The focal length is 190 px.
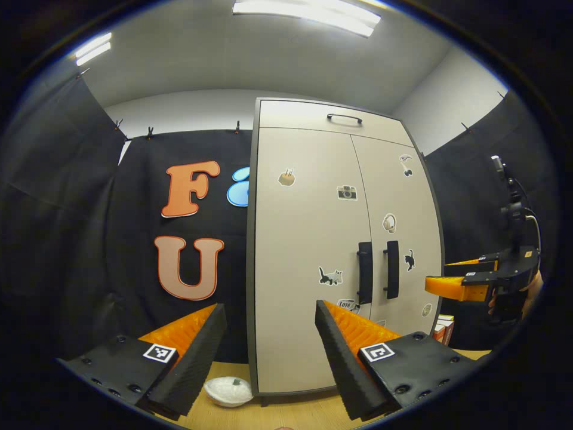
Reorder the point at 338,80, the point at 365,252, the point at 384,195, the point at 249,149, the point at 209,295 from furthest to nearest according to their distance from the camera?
the point at 338,80
the point at 249,149
the point at 209,295
the point at 384,195
the point at 365,252

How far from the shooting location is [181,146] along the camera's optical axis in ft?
2.913

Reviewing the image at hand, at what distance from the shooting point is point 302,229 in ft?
1.298

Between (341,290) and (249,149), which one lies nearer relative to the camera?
(341,290)

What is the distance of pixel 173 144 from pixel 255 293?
1.009m

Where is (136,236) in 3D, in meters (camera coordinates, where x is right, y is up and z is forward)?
(-0.694, -0.112, 0.687)

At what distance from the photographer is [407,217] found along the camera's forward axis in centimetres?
41.8

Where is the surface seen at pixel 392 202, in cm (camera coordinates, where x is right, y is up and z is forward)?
(27.3, 3.7, 43.6)

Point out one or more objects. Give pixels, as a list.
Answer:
- small white bowl (227, 390)

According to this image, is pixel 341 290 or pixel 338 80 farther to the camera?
pixel 338 80

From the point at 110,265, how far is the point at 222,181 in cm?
72.5

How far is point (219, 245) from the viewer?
2.530ft

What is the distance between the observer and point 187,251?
0.742 metres

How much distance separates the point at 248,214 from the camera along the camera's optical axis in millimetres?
392

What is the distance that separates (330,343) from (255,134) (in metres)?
0.512

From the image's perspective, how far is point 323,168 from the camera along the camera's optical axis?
1.476ft

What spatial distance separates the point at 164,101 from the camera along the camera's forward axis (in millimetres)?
1778

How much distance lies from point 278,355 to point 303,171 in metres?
0.488
